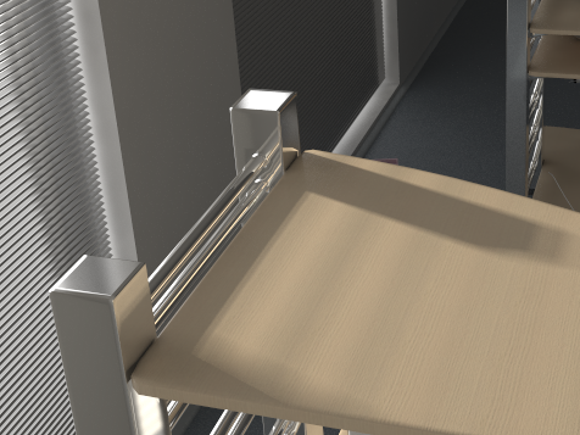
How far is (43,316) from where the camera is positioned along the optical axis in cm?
268

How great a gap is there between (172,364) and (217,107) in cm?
232

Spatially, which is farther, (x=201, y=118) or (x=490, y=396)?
(x=201, y=118)

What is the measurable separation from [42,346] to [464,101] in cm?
323

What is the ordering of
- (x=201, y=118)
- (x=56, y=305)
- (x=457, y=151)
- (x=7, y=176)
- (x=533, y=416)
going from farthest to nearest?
(x=457, y=151) > (x=201, y=118) > (x=7, y=176) > (x=56, y=305) > (x=533, y=416)

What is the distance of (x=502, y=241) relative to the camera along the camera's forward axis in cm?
127

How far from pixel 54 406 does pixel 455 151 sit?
2639 millimetres

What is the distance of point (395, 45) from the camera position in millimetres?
5447

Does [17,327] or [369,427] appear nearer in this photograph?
[369,427]

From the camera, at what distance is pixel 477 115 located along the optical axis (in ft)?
17.2

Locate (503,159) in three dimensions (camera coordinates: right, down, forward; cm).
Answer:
(95, -26, 479)

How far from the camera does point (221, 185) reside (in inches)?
137

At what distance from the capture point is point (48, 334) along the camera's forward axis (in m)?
2.71

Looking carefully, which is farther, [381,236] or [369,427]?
[381,236]

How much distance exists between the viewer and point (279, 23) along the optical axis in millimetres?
4009

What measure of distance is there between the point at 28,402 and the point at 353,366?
1737 millimetres

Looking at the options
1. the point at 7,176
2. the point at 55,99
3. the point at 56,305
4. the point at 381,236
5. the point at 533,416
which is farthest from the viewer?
the point at 55,99

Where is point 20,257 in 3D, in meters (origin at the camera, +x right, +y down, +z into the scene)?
(-0.63, 0.09, 2.54)

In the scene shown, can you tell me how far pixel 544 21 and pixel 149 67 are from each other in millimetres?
1521

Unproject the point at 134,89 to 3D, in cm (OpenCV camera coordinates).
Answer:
(-41, -34, 285)

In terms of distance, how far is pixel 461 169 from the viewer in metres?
4.73

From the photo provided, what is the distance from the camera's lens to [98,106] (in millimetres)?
2778

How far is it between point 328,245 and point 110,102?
62.2 inches
